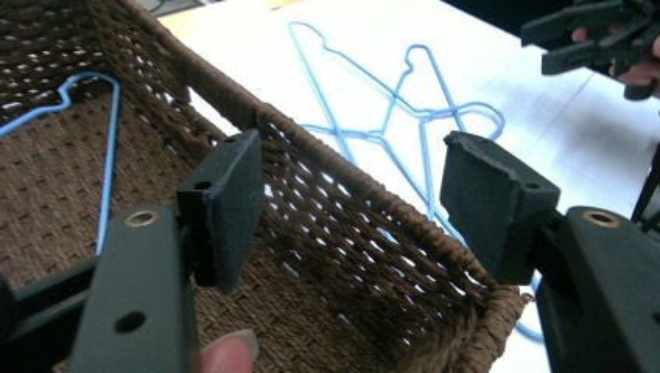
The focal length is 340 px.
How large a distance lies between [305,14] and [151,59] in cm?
31.2

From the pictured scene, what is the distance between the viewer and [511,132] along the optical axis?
38.0cm

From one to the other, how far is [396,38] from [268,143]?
1.235 feet

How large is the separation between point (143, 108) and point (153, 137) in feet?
0.112

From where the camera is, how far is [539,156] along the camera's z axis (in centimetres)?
36.1

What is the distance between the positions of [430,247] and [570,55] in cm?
29.1

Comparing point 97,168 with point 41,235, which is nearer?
point 41,235

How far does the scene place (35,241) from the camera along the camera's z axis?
22.4 cm

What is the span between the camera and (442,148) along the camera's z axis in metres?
0.347

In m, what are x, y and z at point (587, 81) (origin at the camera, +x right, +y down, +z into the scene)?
(0.371, -0.149, 0.478)

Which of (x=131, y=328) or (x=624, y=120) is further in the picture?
(x=624, y=120)

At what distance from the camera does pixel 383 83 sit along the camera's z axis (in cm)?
40.5

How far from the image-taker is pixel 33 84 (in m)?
0.290

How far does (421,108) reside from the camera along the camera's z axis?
0.386 meters

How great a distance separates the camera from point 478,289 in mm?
130

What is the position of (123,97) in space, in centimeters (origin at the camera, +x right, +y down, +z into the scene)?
(-19.8, -8.6, 32.4)

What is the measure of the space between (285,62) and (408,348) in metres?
0.338

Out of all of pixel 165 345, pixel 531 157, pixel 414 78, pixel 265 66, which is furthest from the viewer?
pixel 414 78

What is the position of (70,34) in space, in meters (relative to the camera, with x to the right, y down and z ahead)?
(-0.223, -0.131, 0.290)

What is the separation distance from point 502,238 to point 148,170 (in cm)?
27.0

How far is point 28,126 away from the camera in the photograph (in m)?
0.283

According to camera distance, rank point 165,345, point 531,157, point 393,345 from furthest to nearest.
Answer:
1. point 531,157
2. point 393,345
3. point 165,345
